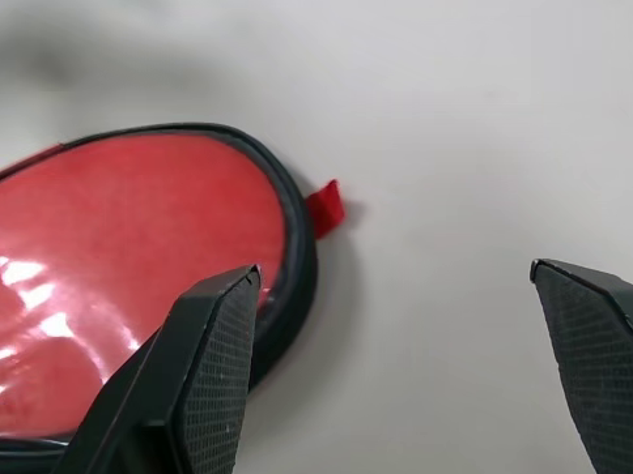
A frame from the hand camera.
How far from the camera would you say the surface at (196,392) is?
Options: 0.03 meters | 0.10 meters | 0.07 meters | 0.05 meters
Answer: 0.07 meters
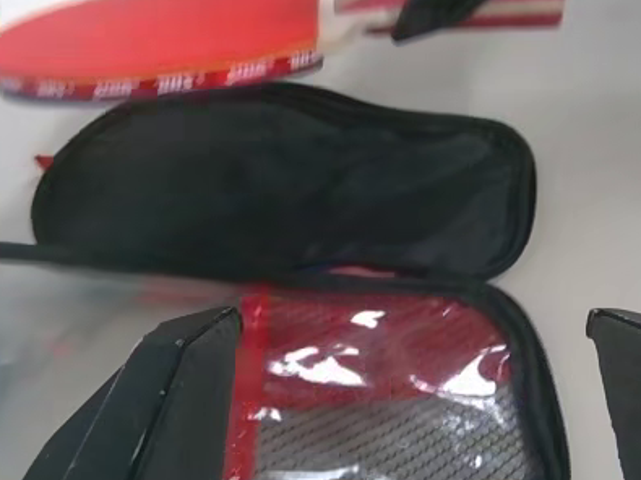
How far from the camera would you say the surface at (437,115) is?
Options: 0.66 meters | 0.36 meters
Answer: 0.36 meters
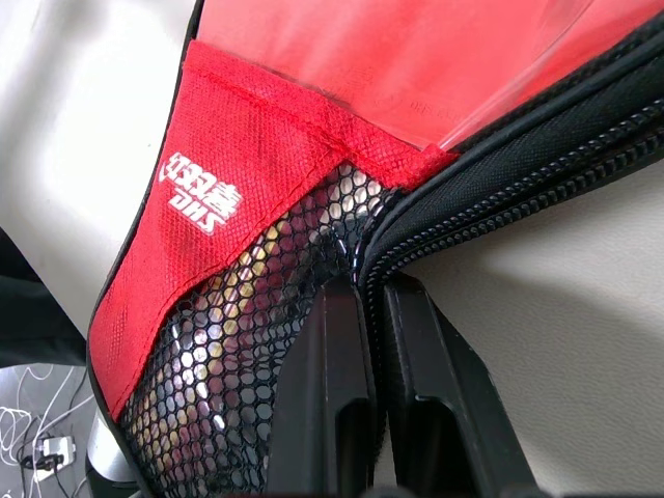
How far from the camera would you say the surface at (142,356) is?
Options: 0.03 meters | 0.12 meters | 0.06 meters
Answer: 0.12 meters
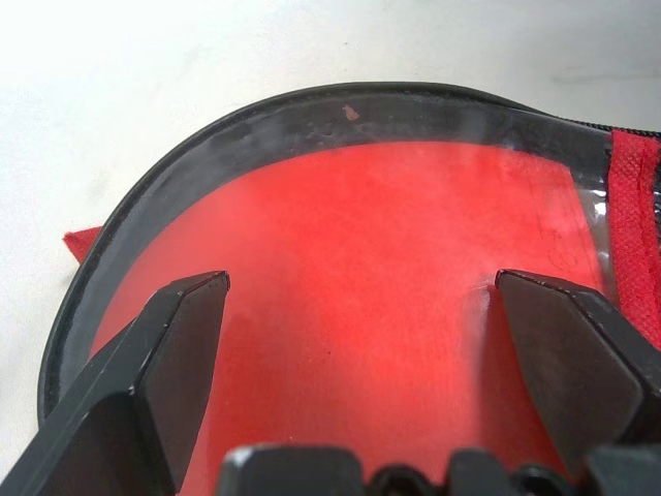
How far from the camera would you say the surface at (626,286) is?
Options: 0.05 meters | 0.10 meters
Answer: 0.10 meters
